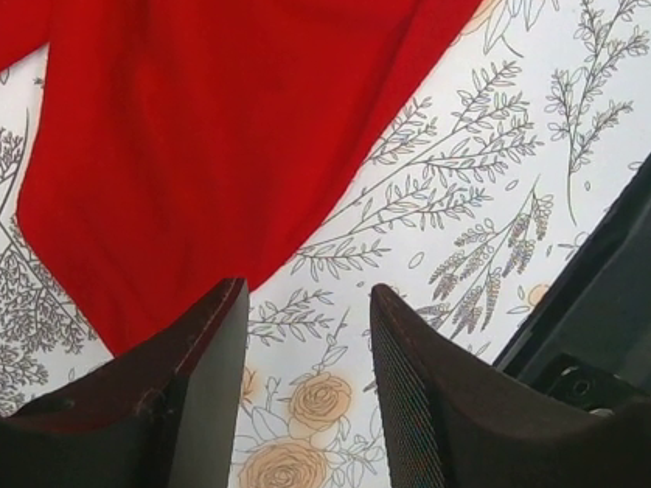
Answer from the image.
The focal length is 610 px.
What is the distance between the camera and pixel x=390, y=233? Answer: Around 0.236 metres
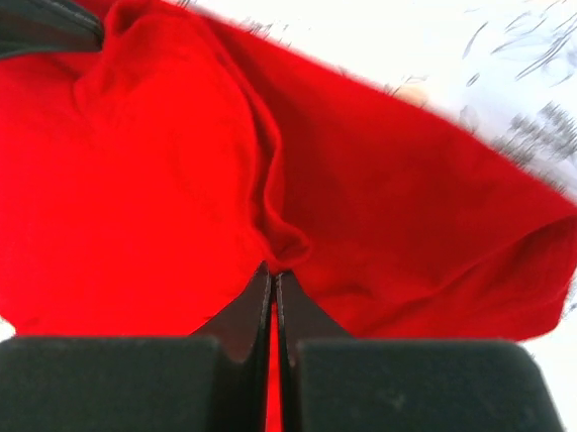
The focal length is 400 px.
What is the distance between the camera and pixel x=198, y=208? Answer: Around 0.214 metres
